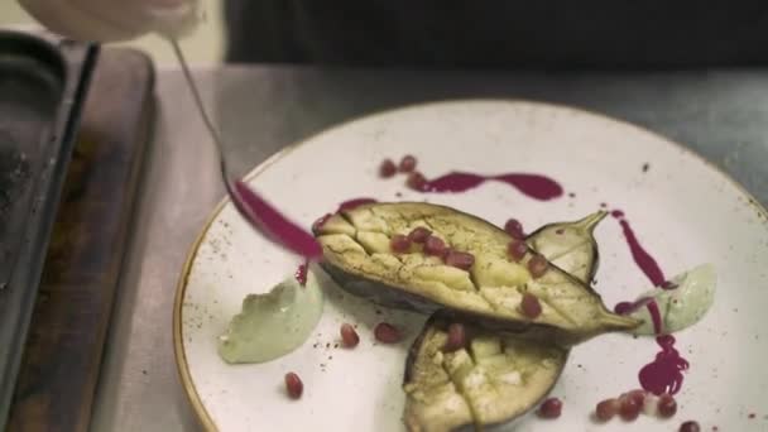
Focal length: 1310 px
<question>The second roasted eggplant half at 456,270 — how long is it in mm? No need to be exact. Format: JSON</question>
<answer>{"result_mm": 155}</answer>
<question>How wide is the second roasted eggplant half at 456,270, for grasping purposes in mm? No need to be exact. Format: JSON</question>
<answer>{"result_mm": 44}</answer>
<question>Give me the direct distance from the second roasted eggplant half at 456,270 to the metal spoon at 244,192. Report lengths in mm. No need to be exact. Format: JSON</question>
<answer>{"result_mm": 124}</answer>
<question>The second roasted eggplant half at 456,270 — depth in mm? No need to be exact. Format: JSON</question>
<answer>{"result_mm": 598}</answer>
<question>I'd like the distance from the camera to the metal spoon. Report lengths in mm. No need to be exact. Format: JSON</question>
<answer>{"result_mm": 656}</answer>
